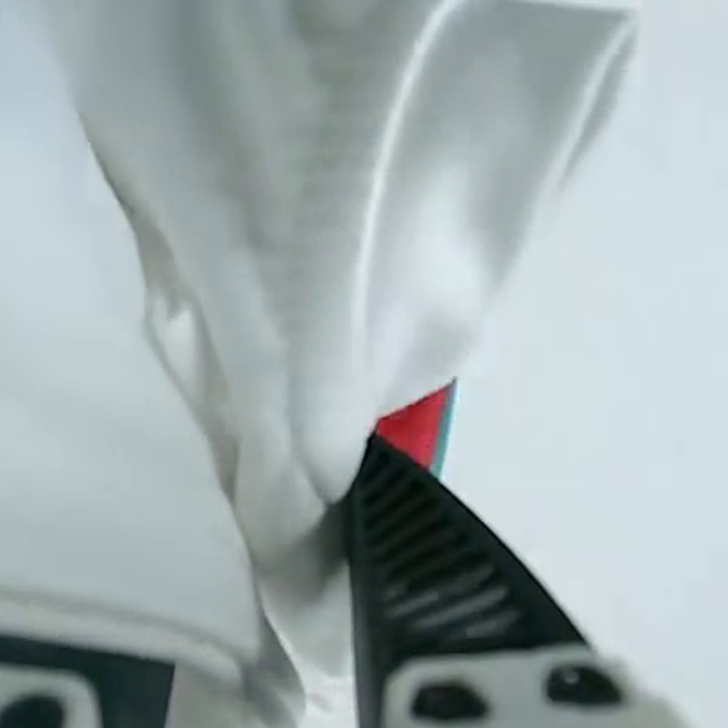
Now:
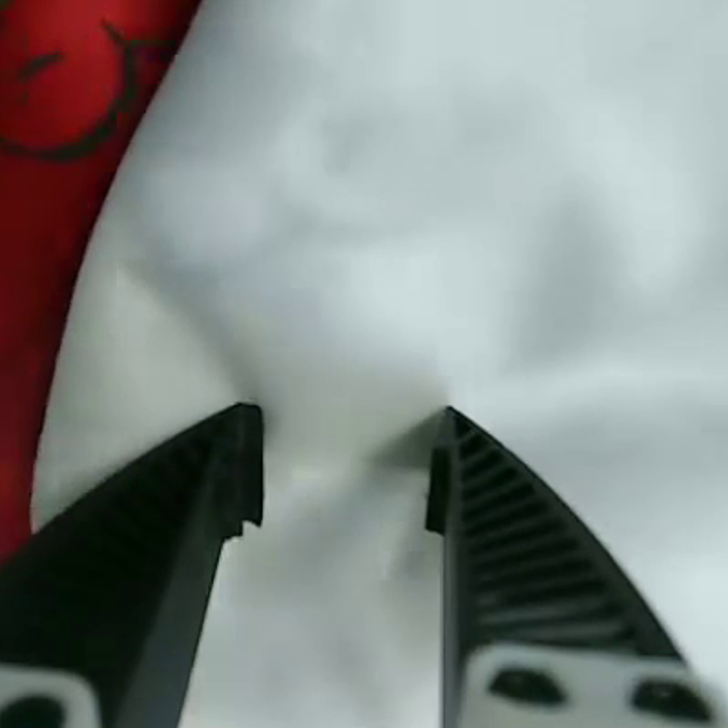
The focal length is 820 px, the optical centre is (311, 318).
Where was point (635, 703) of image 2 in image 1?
on the gripper
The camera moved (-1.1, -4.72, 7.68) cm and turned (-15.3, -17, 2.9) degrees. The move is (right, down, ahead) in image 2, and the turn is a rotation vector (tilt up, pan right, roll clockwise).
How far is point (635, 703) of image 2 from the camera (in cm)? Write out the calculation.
In image 1: it moves with the camera, so can't triangulate
Estimated depth ≈ 7.5 cm
